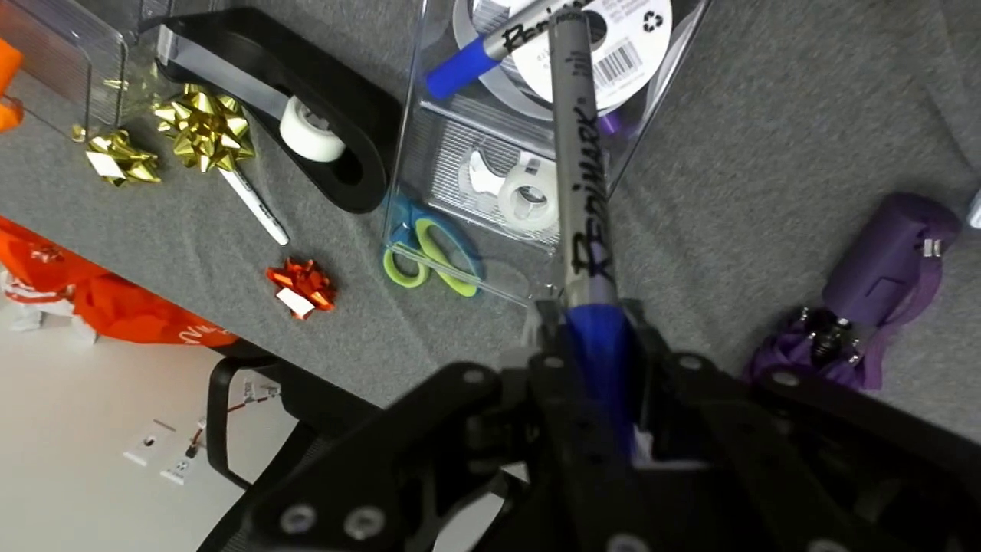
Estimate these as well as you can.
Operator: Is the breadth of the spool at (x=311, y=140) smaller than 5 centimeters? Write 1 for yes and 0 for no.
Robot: 1
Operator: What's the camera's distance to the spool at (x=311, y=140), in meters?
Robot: It's about 0.358 meters away.
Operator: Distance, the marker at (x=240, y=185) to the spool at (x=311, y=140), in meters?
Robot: Best guess: 0.159 meters.
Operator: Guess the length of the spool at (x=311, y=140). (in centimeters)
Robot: I'd say 4.3 centimeters.
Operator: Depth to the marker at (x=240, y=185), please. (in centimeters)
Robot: Looks like 48.1 centimeters.
